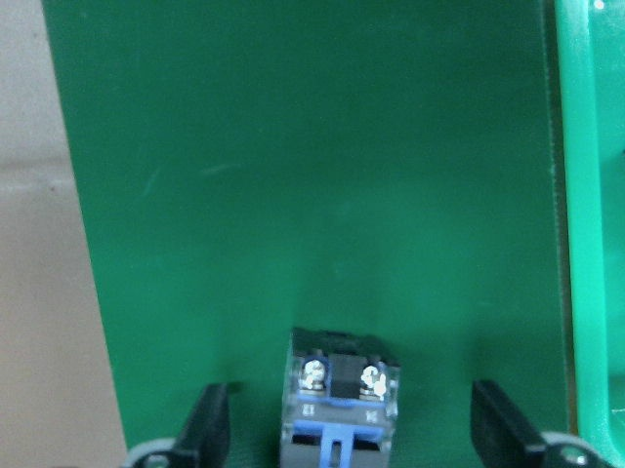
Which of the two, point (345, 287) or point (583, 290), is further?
point (583, 290)

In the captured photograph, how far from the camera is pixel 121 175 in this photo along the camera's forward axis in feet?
0.449

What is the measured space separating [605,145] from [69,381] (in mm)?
282

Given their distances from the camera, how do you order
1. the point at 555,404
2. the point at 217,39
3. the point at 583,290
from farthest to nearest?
1. the point at 583,290
2. the point at 555,404
3. the point at 217,39

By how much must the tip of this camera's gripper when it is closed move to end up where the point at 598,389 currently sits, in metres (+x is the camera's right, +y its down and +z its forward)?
(0.114, 0.011, 0.041)

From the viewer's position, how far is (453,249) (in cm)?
14.5

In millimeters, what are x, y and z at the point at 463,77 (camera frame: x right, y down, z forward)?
(44, -47, 138)

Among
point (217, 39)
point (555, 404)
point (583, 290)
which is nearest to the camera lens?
point (217, 39)

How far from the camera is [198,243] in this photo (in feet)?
0.462

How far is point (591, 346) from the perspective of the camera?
0.198m

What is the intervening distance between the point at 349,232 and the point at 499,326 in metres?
0.059

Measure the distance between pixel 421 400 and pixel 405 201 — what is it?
2.65 inches

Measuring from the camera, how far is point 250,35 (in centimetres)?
13.4

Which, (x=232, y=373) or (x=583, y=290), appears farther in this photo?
(x=583, y=290)

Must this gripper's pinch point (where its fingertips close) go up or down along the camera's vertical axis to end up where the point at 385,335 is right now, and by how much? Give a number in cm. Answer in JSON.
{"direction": "up", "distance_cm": 2.6}

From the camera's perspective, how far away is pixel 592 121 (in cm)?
18.4

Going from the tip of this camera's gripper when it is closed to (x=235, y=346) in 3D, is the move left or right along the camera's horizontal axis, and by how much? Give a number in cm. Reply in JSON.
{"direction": "left", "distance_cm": 3.7}

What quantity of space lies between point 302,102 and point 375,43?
0.028 meters

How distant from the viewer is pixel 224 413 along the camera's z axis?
139 millimetres

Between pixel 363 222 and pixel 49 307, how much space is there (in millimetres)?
165

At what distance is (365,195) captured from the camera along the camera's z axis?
0.141 meters

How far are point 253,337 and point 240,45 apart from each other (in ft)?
0.297

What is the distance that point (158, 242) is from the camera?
0.140m

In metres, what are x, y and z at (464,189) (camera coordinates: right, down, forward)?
(0.046, -0.013, 0.142)

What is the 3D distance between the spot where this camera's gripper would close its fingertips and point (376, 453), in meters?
0.026

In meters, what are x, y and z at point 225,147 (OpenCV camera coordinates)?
(-0.028, -0.025, 0.137)

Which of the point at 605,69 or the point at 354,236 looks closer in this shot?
the point at 354,236
